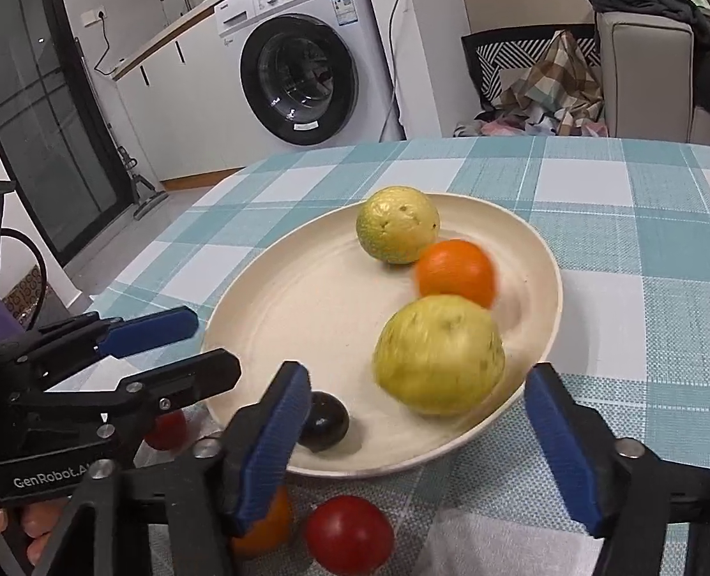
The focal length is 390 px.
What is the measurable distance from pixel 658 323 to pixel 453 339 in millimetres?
116

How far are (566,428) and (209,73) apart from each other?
1812mm

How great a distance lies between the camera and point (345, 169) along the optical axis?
0.407m

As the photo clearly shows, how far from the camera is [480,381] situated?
136 millimetres

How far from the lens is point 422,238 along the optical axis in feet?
0.721

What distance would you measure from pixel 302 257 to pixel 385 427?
146mm

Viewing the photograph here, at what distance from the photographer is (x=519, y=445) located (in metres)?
0.141

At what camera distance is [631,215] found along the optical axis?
0.215m

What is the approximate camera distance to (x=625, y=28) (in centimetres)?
49.6

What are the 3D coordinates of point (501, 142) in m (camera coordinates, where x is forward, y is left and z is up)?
(0.352, -0.143, 0.146)

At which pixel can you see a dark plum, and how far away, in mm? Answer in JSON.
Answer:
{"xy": [326, 420], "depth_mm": 156}

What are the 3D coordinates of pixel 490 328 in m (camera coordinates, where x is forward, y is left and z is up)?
(0.140, -0.051, -0.016)

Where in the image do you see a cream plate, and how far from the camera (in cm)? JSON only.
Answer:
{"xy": [297, 305], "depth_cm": 25.1}

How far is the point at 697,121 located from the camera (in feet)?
1.732

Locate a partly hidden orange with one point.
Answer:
[265,528]

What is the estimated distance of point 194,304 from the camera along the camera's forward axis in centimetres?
30.4

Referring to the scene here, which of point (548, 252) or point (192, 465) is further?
point (548, 252)

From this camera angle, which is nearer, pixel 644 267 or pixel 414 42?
pixel 644 267

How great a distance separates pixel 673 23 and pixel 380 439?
87.7cm

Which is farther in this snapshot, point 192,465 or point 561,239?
point 561,239
